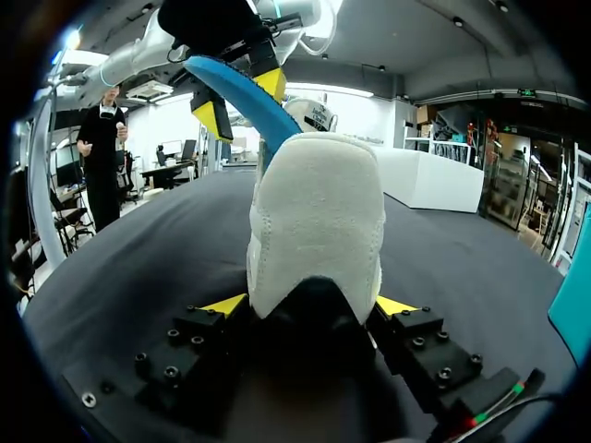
From the point at (436, 334) to the shoe located at (319, 222) it is 0.07 metres.
Relative to the camera, the shoe located at (319, 222) sits at a depth of 0.07 metres.
In camera coordinates, the point at (403, 137) has a depth of 4.30 metres.
